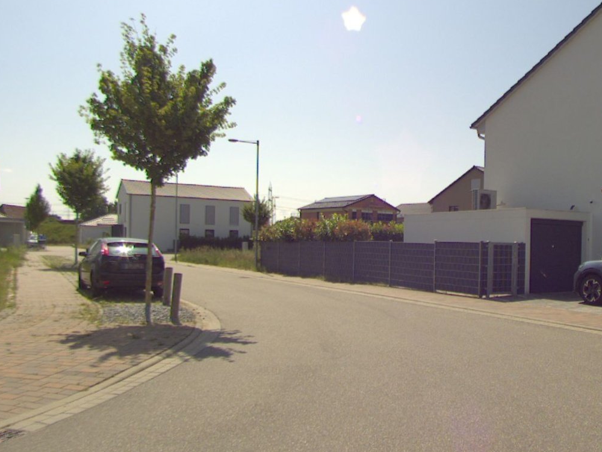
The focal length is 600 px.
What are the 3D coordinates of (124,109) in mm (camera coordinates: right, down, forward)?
(-3443, -2221, 12682)

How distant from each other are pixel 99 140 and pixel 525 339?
917 centimetres

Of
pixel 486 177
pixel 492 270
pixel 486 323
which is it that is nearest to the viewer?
pixel 486 323

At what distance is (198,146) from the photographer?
515 inches

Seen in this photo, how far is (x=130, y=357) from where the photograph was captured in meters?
8.18

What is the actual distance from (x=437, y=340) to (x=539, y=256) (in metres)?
9.08

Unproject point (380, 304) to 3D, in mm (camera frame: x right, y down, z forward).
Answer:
(1970, 1839, 14484)

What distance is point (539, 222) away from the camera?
16763 millimetres

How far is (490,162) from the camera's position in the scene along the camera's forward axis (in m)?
21.8

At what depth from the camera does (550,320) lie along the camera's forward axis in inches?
432

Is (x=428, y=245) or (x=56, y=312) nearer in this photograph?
(x=56, y=312)

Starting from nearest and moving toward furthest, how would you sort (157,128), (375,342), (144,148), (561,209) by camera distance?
(375,342)
(157,128)
(144,148)
(561,209)

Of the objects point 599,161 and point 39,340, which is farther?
point 599,161

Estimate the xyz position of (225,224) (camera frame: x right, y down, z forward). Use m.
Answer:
(-8.53, -0.10, 72.39)

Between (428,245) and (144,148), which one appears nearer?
(144,148)

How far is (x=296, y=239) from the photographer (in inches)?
1054

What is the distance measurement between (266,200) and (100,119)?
49.5m

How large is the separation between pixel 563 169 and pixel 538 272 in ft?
13.3

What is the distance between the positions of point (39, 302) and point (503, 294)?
11333mm

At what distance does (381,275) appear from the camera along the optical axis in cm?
2025

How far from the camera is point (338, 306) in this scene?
1401cm

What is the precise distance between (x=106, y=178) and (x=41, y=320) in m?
21.4

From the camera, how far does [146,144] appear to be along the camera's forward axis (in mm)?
12615
